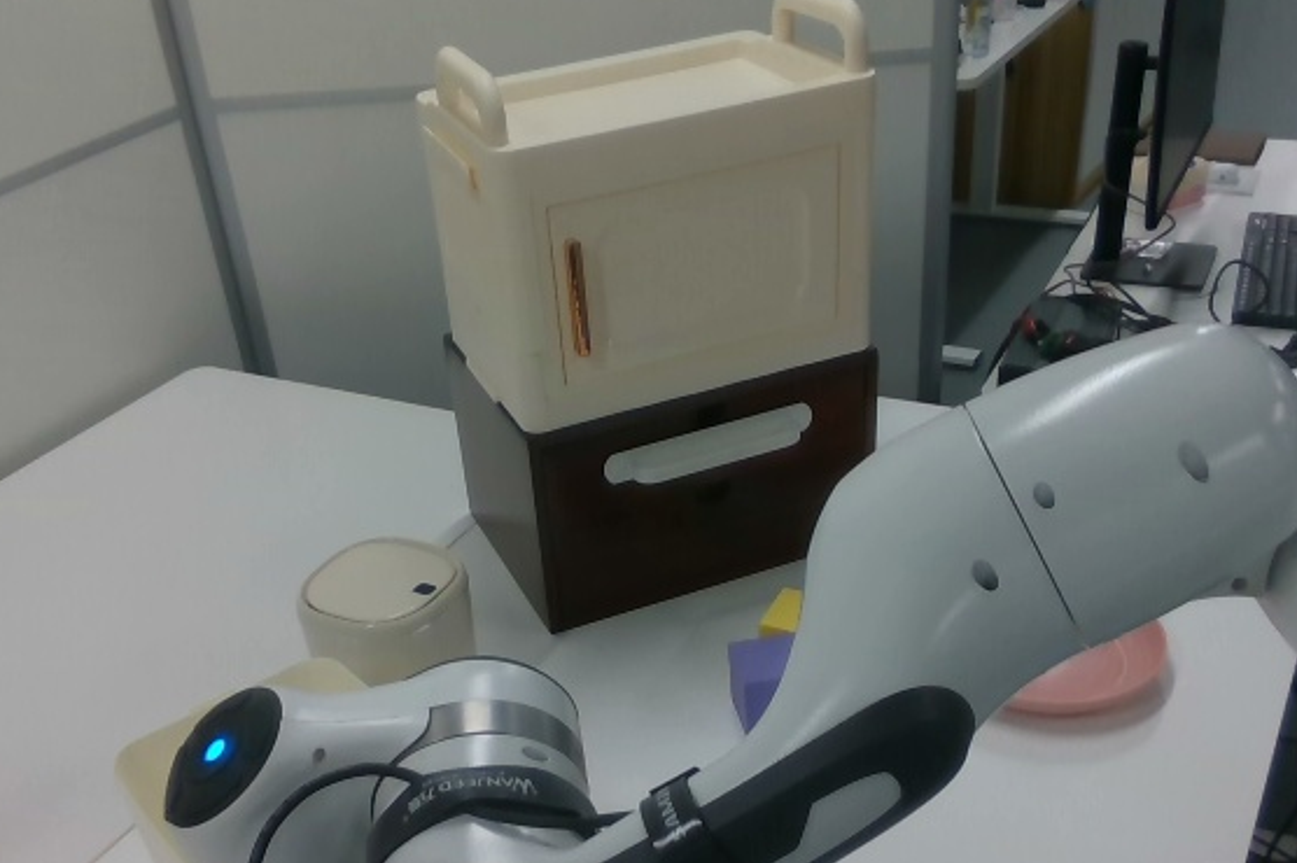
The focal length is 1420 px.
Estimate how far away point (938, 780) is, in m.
0.536
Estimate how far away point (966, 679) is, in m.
0.526
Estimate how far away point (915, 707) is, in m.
0.514
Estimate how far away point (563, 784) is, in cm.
59.2
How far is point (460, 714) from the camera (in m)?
0.603
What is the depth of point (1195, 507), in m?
0.508
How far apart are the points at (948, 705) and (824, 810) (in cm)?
5.9
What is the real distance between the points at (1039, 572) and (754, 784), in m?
0.130
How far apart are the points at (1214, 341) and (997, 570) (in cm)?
11.5
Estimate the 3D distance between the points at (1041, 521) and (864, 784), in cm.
11.5
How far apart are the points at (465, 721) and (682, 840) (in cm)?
12.3
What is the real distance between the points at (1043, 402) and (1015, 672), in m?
0.103
